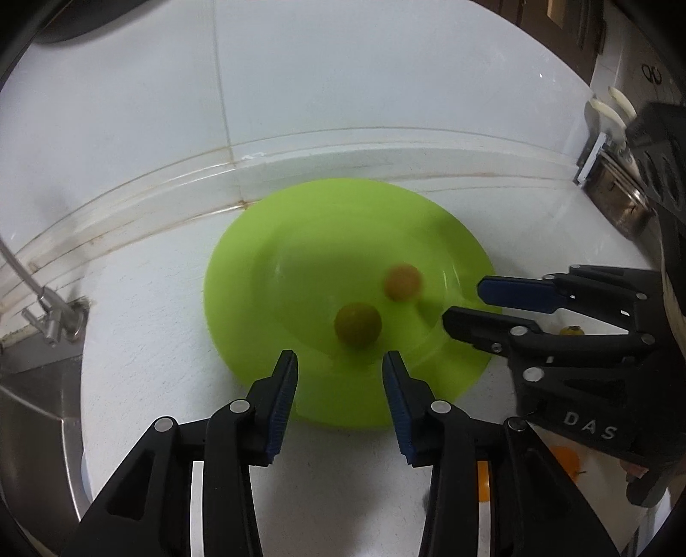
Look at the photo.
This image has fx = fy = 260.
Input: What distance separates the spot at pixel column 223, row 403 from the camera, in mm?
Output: 142 millimetres
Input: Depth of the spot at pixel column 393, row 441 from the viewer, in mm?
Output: 135 millimetres
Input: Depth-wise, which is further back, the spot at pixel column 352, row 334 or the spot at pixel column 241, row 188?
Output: the spot at pixel column 241, row 188
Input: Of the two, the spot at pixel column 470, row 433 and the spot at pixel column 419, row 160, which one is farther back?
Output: the spot at pixel column 419, row 160
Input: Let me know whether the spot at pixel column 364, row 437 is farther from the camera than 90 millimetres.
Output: yes
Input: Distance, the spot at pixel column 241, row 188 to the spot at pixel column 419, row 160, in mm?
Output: 203 millimetres
